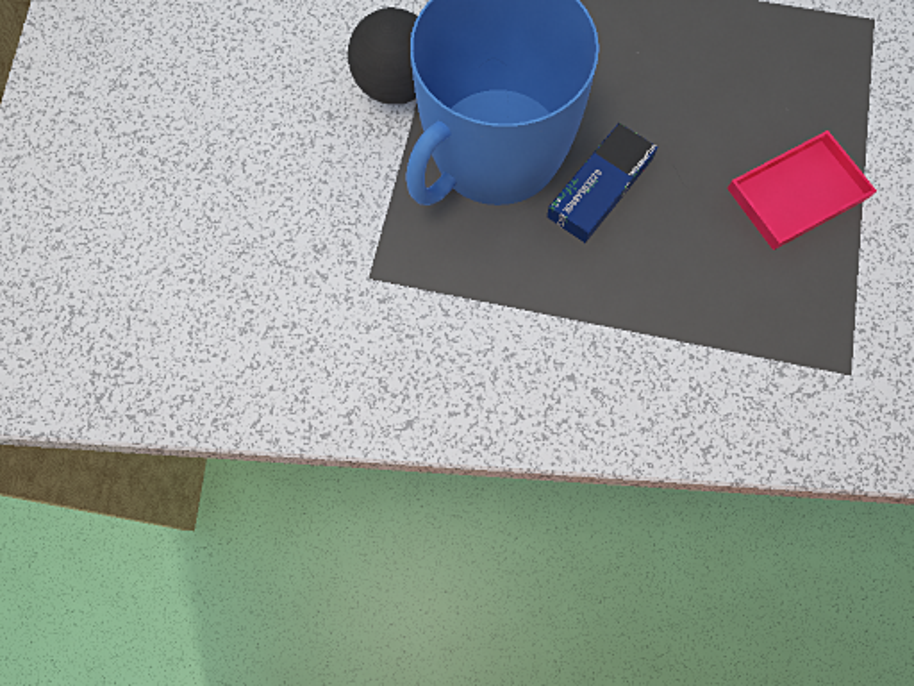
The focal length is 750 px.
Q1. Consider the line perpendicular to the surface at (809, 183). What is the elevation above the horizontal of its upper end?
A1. 90°.

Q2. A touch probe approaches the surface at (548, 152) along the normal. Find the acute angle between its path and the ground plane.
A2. 3°.

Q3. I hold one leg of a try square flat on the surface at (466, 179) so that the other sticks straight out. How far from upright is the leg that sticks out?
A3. 82°.

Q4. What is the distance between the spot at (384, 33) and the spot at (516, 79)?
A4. 8.9 cm.

